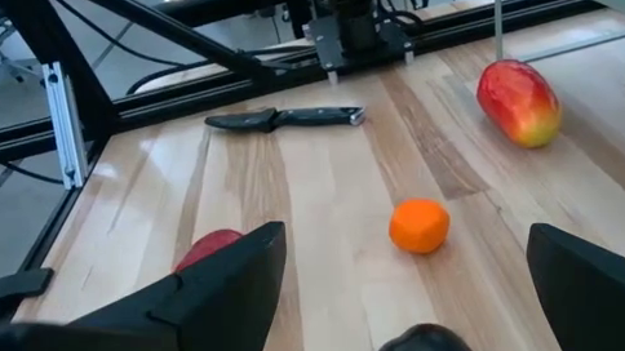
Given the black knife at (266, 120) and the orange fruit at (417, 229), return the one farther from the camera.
black knife
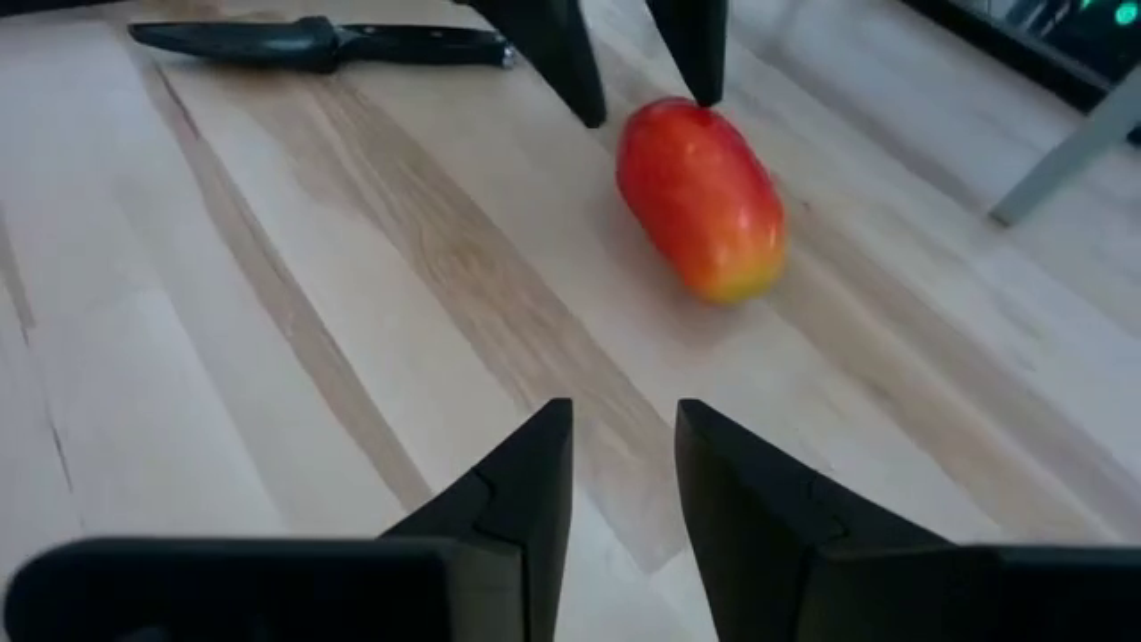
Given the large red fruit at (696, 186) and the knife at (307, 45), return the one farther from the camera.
knife
